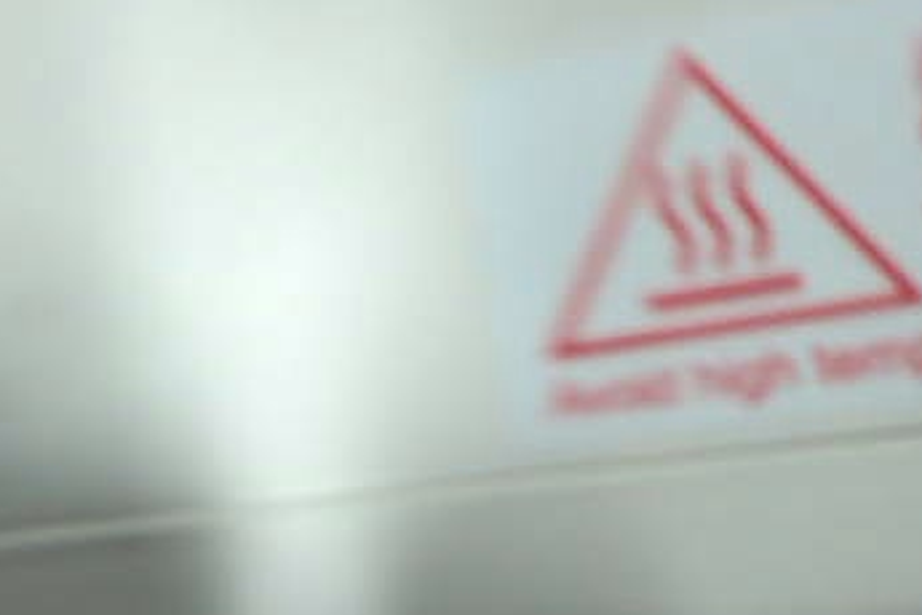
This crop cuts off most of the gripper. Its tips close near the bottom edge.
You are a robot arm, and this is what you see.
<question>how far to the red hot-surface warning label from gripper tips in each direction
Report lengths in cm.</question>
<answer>right by 2.3, then up by 5.7, then back by 4.7</answer>
